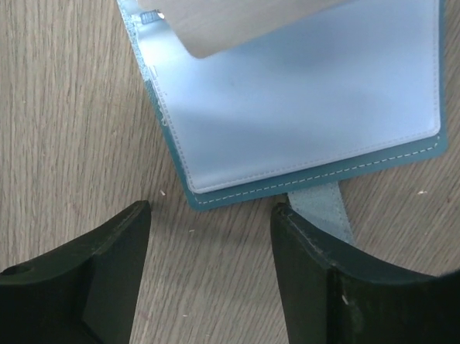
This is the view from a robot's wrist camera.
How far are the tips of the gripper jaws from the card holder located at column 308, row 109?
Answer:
6.1 cm
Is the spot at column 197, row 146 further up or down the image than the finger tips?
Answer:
up
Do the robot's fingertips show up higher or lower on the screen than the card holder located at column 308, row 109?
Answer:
lower
